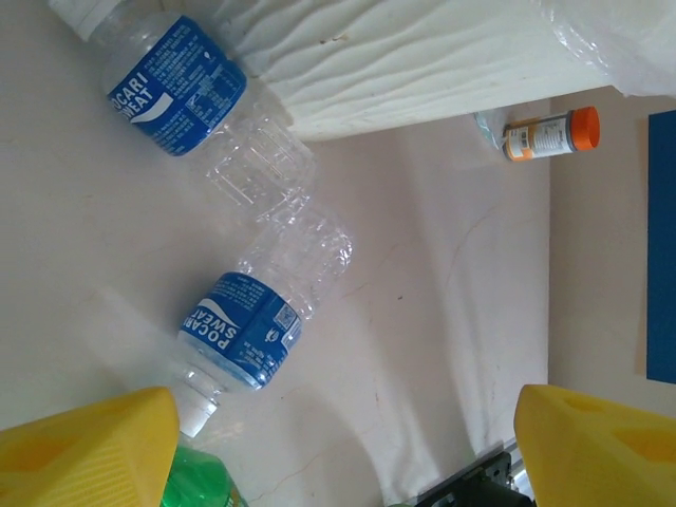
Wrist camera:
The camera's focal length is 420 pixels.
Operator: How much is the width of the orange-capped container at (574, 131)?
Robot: I'd estimate 5.0 centimeters.
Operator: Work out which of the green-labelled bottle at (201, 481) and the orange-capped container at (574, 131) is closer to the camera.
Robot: Going with the green-labelled bottle.
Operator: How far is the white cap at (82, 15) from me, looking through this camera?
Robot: I'd say 20.0 centimeters.
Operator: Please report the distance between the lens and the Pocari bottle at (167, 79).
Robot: It's about 20.2 centimeters away.
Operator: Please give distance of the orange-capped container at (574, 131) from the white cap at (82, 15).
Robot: Best guess: 51.7 centimeters.
